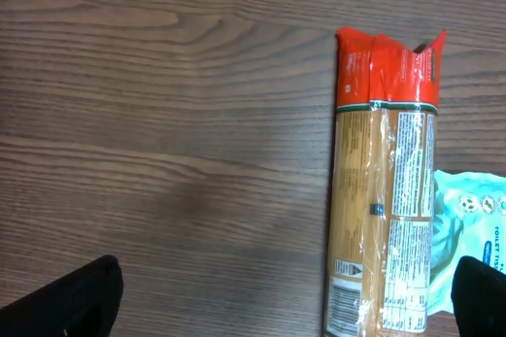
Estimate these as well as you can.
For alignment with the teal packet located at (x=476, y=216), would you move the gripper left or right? right
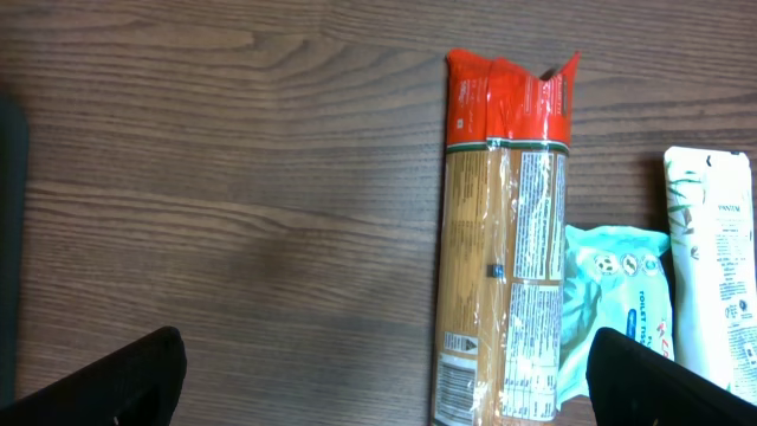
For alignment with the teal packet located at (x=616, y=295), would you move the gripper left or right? right
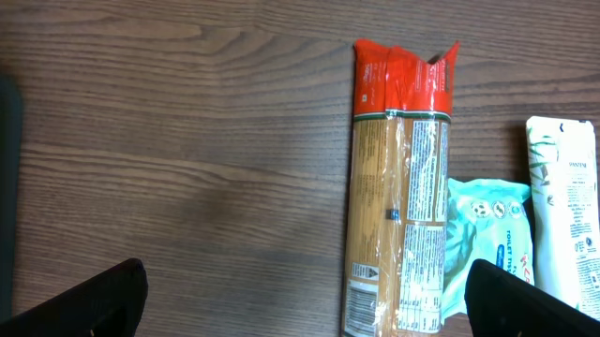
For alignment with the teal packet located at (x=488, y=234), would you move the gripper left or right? right
